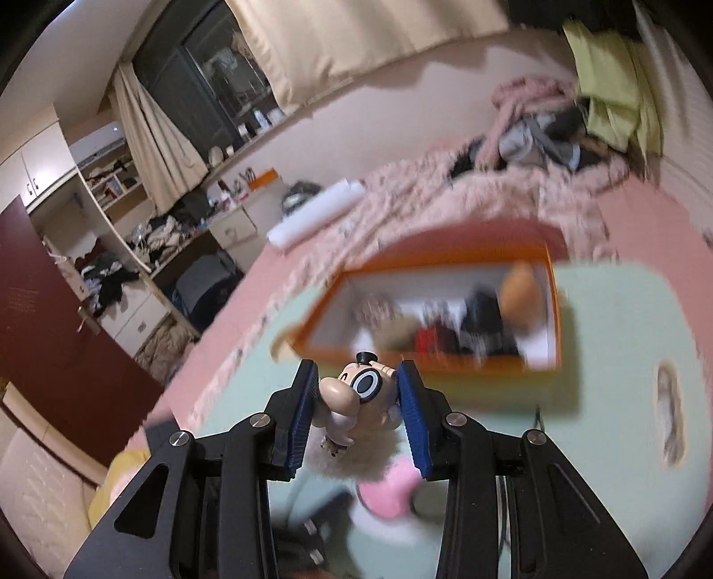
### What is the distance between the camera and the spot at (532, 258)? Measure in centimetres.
Around 21.2 cm

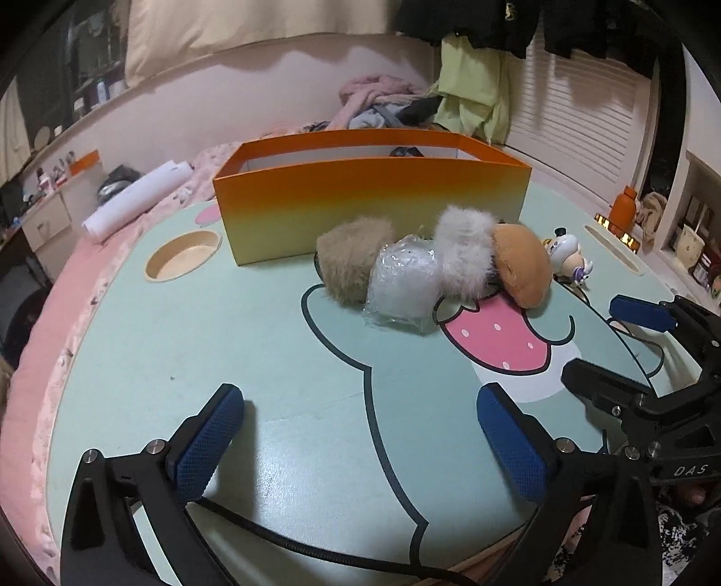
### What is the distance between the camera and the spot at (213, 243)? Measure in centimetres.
Around 22.2 cm

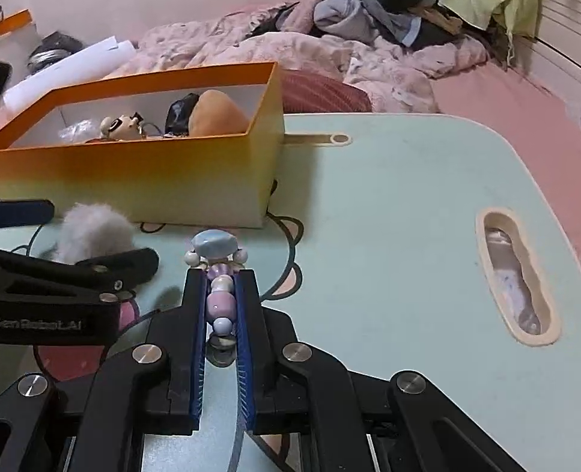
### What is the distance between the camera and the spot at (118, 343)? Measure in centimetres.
Around 16.9 cm

